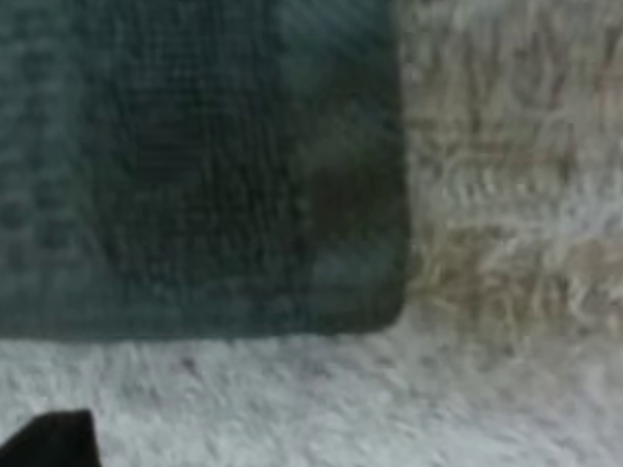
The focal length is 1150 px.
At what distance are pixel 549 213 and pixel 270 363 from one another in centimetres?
5.0

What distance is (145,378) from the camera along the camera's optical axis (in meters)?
0.188

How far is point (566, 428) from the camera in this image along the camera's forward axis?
16.7 centimetres

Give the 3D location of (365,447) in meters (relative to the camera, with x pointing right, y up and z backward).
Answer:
(0.008, -0.033, -0.178)

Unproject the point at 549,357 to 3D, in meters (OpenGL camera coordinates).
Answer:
(0.034, -0.018, -0.165)

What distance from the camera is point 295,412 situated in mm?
180

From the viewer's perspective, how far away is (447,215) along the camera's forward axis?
0.165 m

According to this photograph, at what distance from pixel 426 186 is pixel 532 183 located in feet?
0.050

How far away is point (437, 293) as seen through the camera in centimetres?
16.8

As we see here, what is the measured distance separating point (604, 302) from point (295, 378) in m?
0.049

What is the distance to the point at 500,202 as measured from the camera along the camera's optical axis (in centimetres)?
16.2

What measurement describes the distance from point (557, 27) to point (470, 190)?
2.6cm

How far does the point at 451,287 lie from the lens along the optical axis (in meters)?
0.168

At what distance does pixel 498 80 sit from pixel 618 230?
0.086 ft

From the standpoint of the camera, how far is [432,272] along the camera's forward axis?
168 mm

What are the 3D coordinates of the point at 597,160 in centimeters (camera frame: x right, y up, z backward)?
(3.9, 1.0, -15.7)

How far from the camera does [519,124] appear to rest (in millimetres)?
159

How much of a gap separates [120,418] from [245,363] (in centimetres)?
2.5
